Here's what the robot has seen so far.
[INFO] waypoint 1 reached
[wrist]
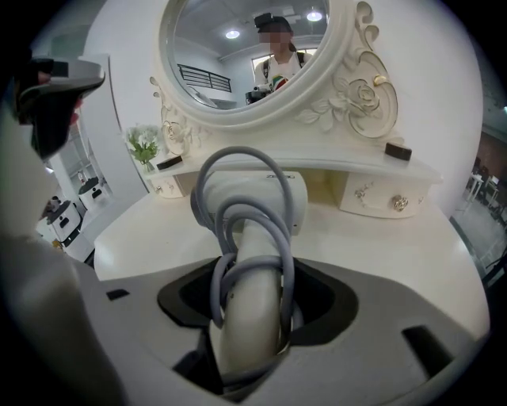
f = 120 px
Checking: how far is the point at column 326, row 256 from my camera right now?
12.4 cm.

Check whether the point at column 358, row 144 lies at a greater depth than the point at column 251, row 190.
Yes.

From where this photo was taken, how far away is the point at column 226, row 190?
11.4 cm.

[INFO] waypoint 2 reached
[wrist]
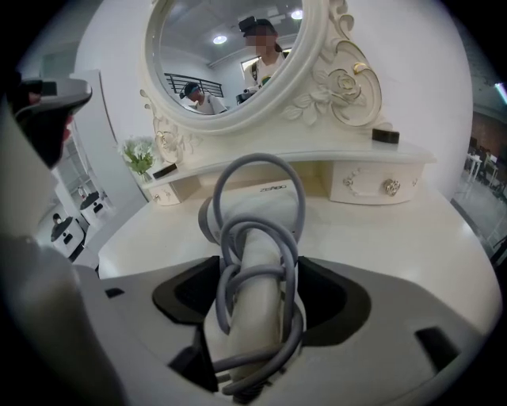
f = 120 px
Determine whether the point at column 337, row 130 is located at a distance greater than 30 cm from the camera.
No.

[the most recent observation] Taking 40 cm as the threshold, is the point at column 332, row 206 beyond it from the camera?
No.

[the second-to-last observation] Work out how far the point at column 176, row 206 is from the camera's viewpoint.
28.6 cm.

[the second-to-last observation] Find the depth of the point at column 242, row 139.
28.0 cm.

